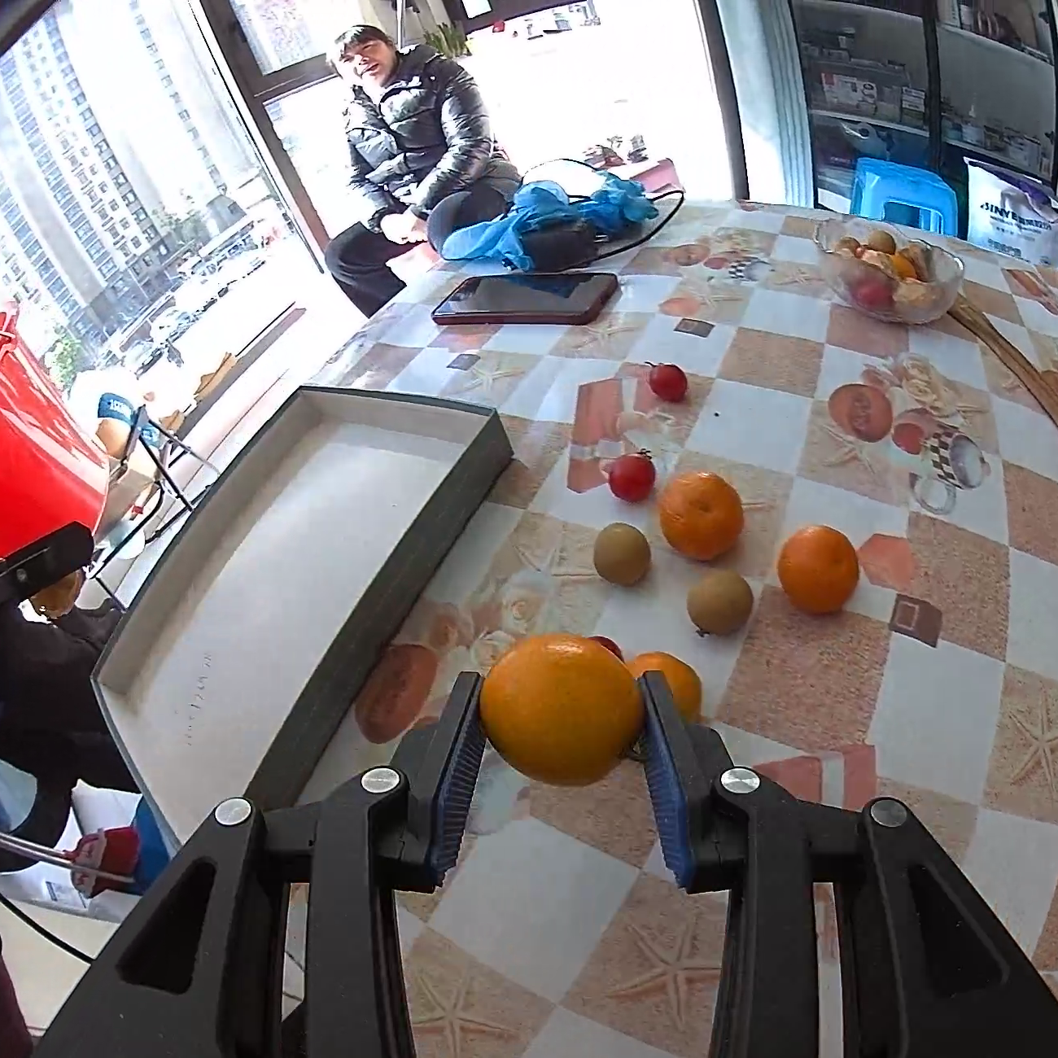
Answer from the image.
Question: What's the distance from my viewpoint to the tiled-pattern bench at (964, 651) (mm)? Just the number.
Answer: 164

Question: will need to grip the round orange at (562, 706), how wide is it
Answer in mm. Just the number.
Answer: 34

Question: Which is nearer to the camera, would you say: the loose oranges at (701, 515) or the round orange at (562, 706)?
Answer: round orange

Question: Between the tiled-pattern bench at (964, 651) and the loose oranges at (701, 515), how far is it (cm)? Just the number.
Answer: 13.6

